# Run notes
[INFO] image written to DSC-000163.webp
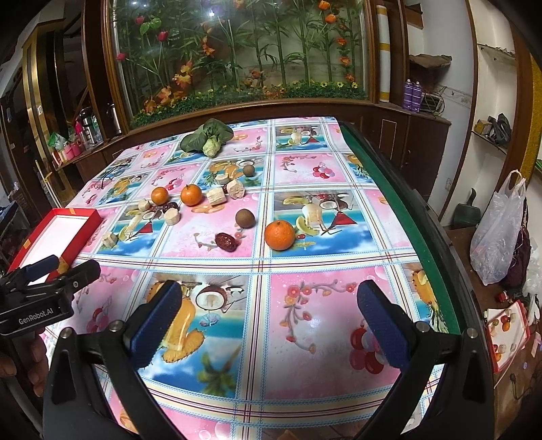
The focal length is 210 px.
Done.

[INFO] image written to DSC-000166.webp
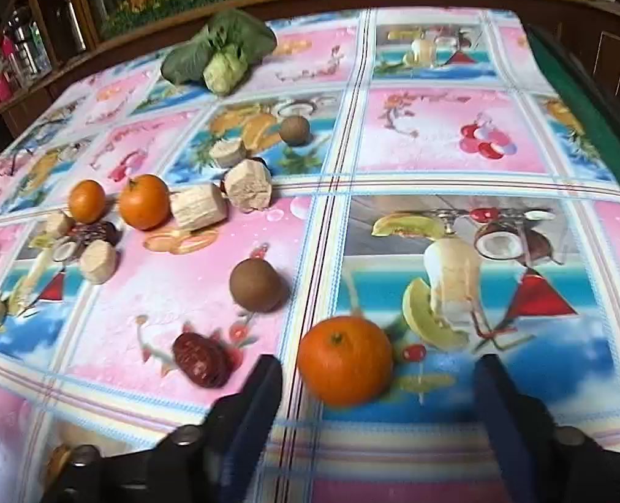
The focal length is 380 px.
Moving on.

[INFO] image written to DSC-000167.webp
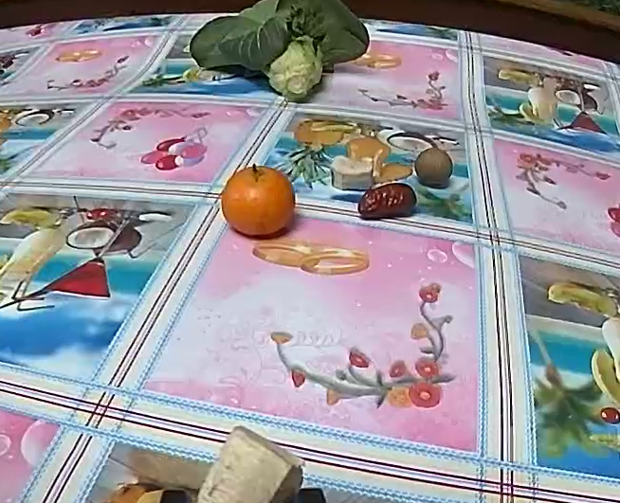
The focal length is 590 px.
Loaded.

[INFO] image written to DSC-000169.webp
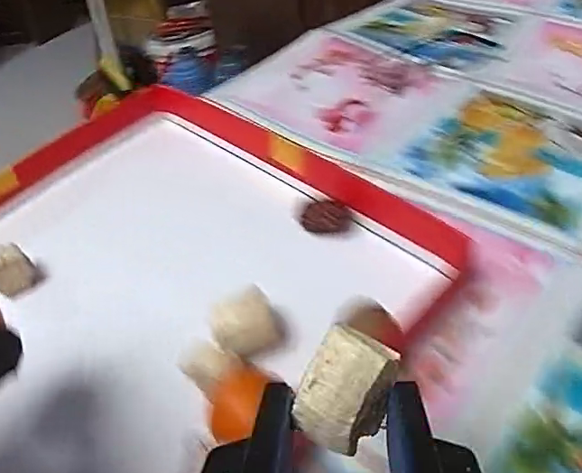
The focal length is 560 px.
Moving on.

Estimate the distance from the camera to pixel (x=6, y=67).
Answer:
About 123.4 inches from the camera.
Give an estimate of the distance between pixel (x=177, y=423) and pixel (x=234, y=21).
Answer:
About 64.8 inches.
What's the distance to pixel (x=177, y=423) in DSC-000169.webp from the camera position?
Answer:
Pixel (x=177, y=423) in DSC-000169.webp sits about 8.4 inches away.
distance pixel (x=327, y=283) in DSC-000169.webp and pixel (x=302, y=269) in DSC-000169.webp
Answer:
About 0.6 inches.
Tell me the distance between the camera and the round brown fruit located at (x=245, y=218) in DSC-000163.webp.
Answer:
Looks like 10.1 inches.
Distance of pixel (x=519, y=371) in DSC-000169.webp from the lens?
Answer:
Estimated at 8.4 inches.
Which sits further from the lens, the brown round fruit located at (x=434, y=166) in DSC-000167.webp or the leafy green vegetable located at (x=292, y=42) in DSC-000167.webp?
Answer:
The leafy green vegetable lies farther out.
